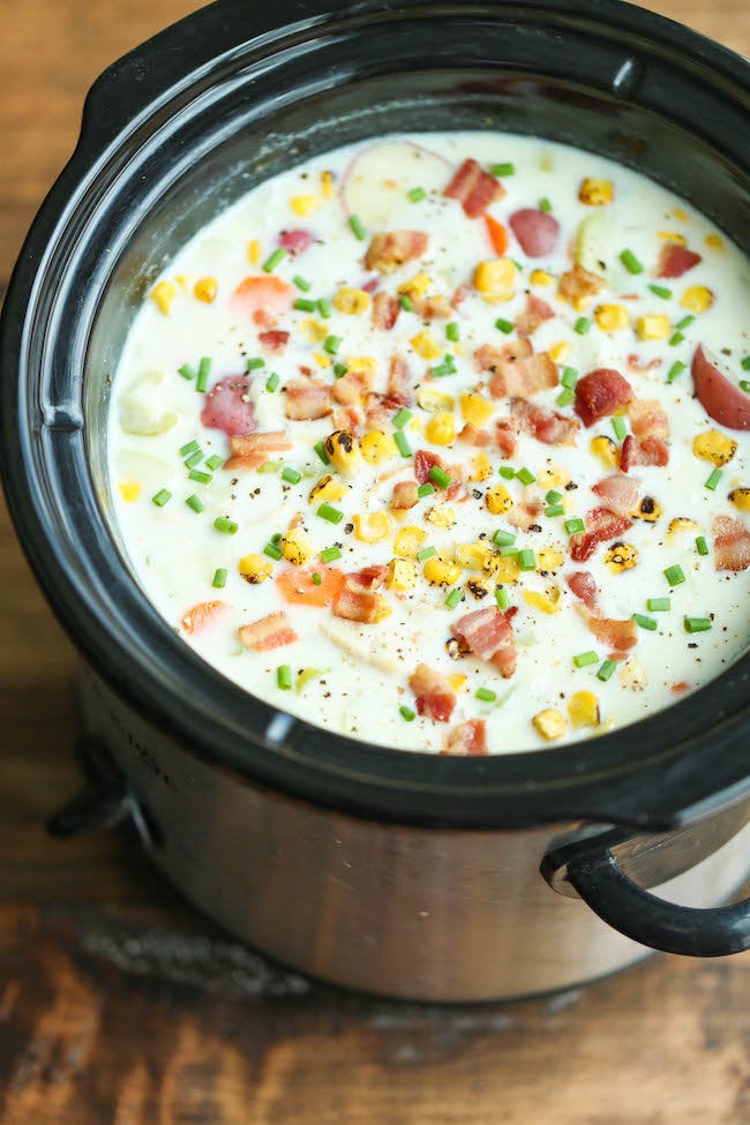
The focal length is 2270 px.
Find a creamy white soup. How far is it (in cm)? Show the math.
Position in the image: (445, 442)
Opposite edges: (113, 400), (745, 484)
Apparent size = √((745 - 113)² + (484 - 400)²) = 638 px
True size ≈ 20.1 cm
Distance = focal length · true size / apparent size = 2270 · 20.1 / 638 = 71.5 cm
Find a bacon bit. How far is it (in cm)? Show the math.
Position in the image: (255, 450)
Opposite edges: (224, 465), (289, 439)
Apparent size = √((289 - 224)² + (465 - 439)²) = 70 px
True size ≈ 2.2 cm
Distance = focal length · true size / apparent size = 2270 · 2.2 / 70 = 71.3 cm
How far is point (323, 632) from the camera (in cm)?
67.9
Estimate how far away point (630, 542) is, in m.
0.696
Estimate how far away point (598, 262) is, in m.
0.749
